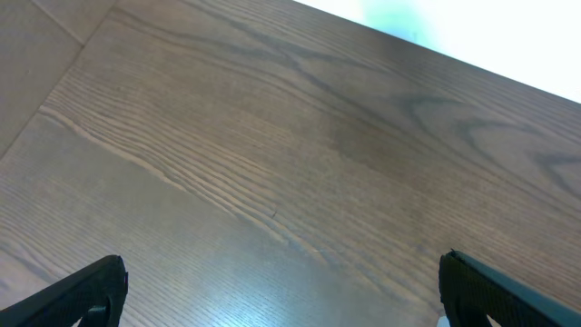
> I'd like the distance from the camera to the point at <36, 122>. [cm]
Roughly 46.3cm from the viewpoint.
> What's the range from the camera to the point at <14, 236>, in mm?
Roughly 417mm.
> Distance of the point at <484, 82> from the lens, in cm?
Its depth is about 43.1cm.
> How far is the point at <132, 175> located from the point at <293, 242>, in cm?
About 25.4cm apart.
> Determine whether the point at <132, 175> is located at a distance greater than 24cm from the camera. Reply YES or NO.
YES
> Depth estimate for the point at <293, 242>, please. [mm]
Looks like 390mm.
